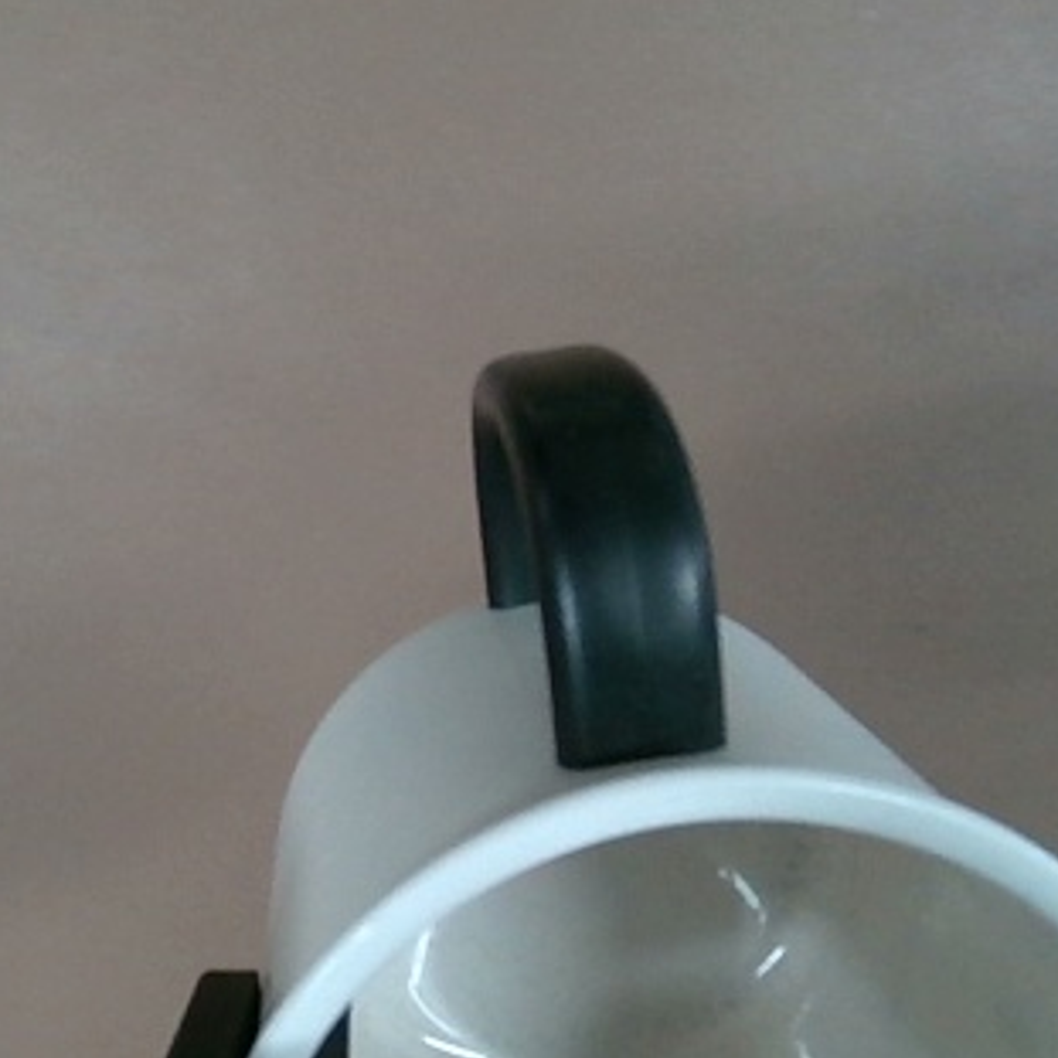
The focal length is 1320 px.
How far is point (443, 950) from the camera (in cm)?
20.0
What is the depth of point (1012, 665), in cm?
43.1
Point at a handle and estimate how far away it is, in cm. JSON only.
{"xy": [600, 552], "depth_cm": 11.8}
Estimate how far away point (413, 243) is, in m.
0.408
